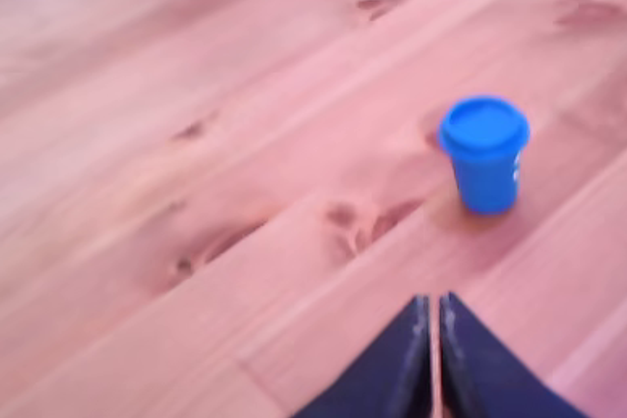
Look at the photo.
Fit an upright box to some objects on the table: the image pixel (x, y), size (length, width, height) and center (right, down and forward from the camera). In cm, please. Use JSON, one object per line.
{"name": "small blue cup", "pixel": [483, 137], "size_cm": [3.3, 3.2, 4.1], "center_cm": [7.2, -1.8, 29.4]}

